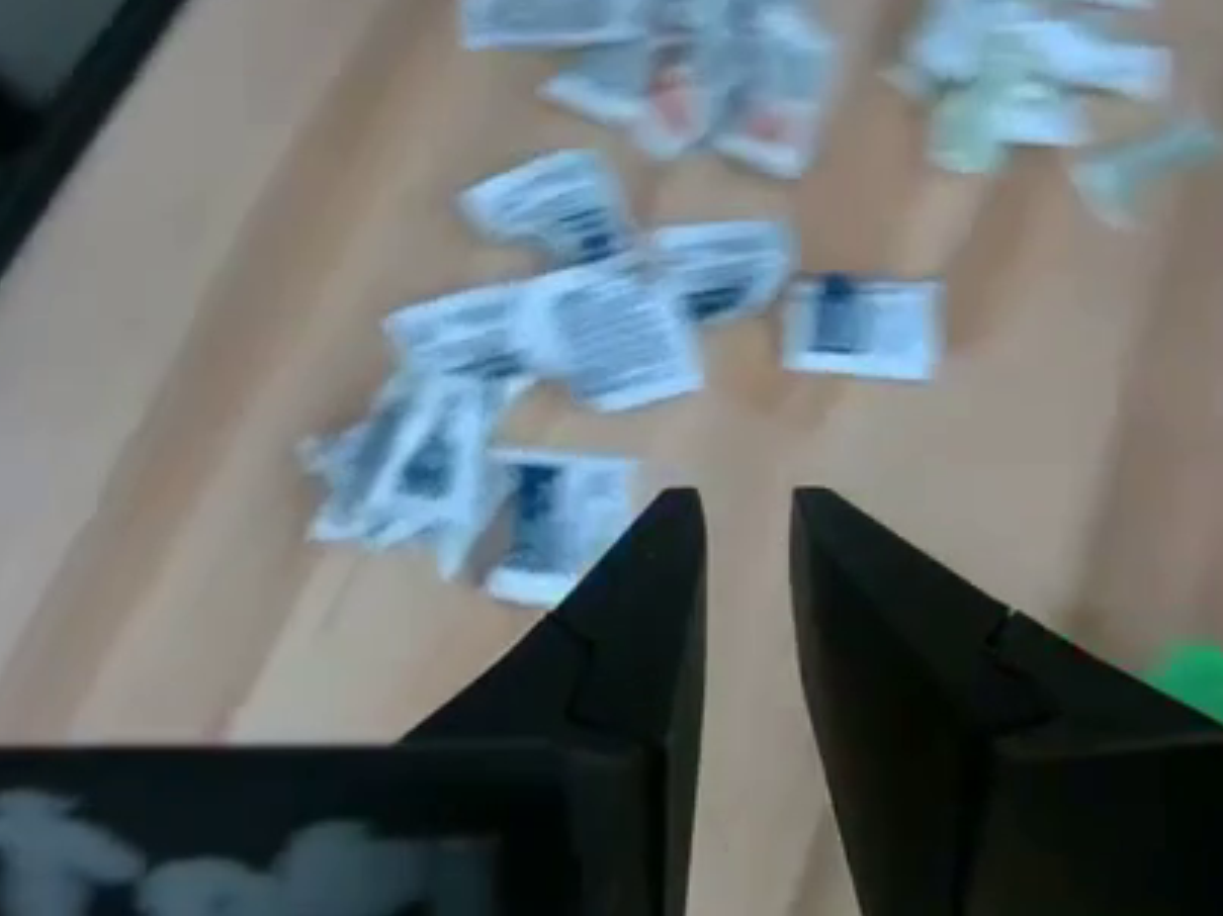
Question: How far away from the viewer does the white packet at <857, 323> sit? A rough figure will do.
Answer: about 35 centimetres

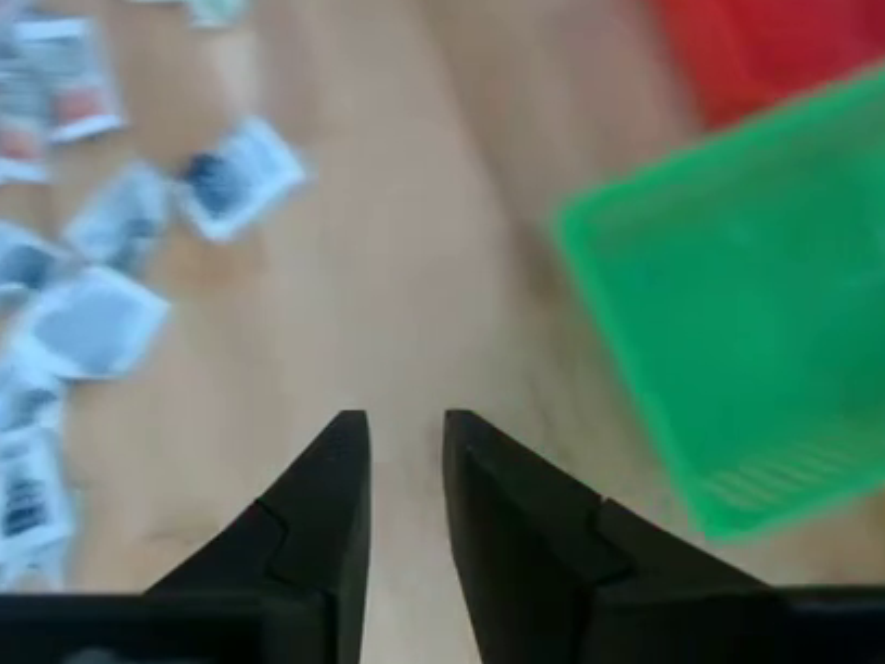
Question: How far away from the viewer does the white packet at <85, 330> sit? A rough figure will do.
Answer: about 29 centimetres

